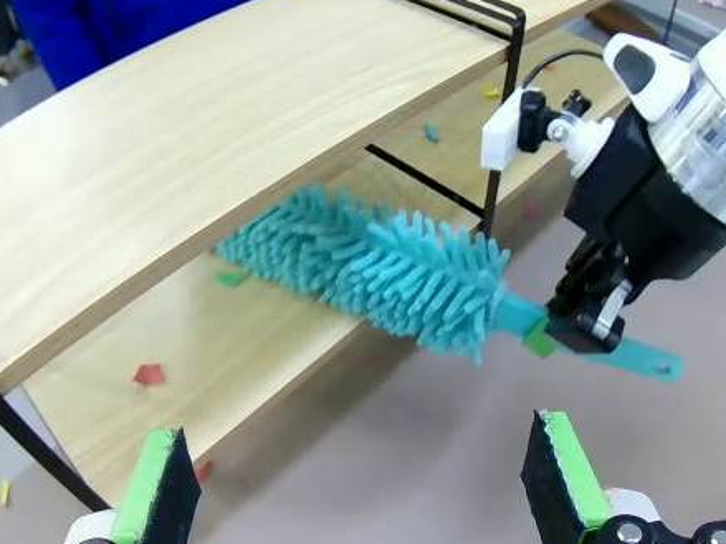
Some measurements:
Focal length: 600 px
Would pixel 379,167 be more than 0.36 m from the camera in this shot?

Yes

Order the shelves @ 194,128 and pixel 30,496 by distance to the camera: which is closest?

shelves @ 194,128

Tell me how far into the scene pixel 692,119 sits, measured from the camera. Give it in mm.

255

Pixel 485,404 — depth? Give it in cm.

59.6

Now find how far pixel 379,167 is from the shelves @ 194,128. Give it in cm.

28.4

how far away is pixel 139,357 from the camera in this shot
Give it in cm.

45.1

